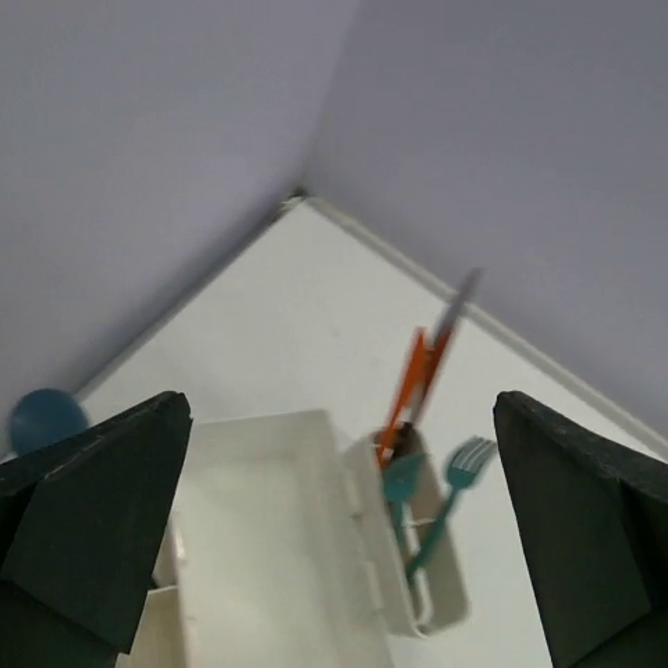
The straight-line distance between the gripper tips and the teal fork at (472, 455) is 20.7 centimeters.
